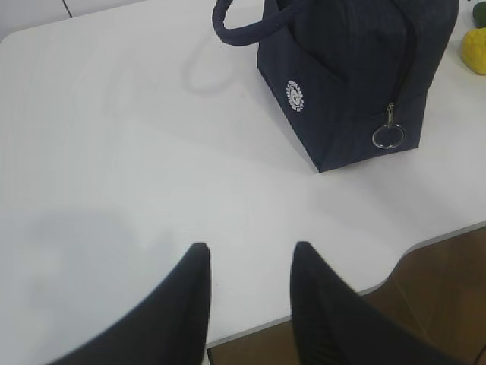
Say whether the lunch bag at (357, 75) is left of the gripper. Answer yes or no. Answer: No
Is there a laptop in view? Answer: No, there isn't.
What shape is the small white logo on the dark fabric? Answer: The small white logo is round.
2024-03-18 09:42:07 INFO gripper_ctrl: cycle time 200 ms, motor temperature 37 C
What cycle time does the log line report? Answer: The log line reports a cycle time of 200 ms.
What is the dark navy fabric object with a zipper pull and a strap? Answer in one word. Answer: Bag
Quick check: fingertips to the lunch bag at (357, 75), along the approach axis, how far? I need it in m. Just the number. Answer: 0.226
